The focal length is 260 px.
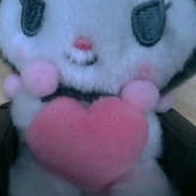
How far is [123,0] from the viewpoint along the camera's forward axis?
0.07 m

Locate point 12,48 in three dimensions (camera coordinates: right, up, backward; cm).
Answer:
(-2.4, 1.4, -7.3)

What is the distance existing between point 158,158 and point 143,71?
3.1cm

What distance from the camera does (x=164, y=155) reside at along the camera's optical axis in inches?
3.40

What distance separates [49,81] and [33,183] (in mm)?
31

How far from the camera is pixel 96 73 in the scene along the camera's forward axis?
7.2cm

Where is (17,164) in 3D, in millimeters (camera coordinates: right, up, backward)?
(-25, -21, -78)

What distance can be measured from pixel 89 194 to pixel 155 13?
0.05 meters

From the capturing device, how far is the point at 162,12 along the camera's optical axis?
0.07m

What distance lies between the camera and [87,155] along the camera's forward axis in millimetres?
70

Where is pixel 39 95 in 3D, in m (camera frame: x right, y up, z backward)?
(-0.017, 0.001, -0.072)

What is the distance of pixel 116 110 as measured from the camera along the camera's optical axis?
0.236ft

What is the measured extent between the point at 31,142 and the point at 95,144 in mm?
18

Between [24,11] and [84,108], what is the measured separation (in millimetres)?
31

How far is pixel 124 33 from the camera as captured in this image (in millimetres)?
69

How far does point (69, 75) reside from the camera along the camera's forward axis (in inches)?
2.81

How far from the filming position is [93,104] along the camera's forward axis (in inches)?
2.89
